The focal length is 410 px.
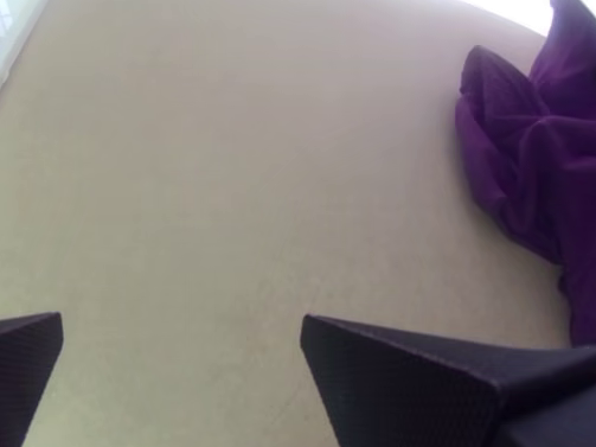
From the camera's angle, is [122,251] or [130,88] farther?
[130,88]

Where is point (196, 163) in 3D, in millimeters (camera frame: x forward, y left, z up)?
(292, 74, 45)

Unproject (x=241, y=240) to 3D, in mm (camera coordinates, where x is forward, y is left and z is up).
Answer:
(273, 38, -11)

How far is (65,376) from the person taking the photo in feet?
0.674

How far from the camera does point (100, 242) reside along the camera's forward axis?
0.814 feet

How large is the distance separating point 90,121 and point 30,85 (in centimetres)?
8.3

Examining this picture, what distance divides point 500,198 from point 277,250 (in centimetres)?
19.2

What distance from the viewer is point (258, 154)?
12.09 inches

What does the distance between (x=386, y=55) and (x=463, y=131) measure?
0.399ft

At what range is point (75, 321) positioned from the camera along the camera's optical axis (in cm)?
22.2

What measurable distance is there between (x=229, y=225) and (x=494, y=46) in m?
0.452

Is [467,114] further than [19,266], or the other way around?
[467,114]

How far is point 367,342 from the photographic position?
3.32 inches

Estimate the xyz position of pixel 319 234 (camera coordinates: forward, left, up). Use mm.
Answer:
(288, -15, -7)

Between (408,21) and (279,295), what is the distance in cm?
37.5

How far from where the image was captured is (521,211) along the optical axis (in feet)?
1.022

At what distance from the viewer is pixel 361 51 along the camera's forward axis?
15.54 inches

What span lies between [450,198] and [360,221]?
9.3 centimetres

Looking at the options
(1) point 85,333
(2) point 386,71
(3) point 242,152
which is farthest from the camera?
(2) point 386,71

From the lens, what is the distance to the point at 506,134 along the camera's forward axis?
32.8 centimetres

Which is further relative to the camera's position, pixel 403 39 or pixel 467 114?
pixel 403 39

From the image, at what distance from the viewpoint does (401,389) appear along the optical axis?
0.238ft

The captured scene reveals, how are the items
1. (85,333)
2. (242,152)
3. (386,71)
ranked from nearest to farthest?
(85,333) < (242,152) < (386,71)
